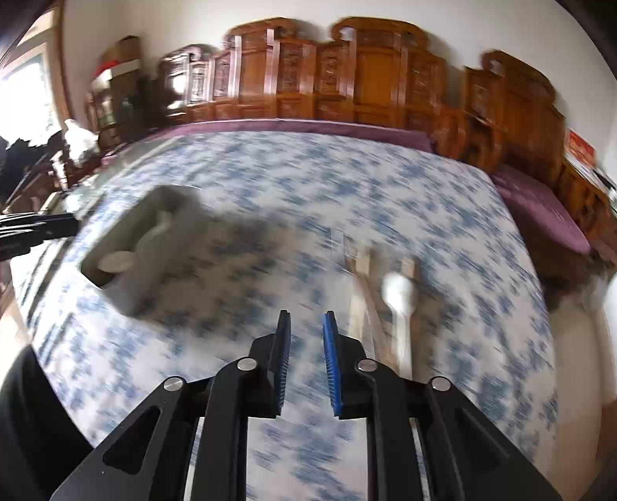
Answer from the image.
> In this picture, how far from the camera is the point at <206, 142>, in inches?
25.7 in.
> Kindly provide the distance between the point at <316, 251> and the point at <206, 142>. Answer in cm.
58.9 cm.
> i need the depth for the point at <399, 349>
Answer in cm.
20.1 cm.
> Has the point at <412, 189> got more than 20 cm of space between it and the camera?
Yes.
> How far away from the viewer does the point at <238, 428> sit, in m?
0.048 m.
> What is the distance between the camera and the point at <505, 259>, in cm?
28.6 cm.
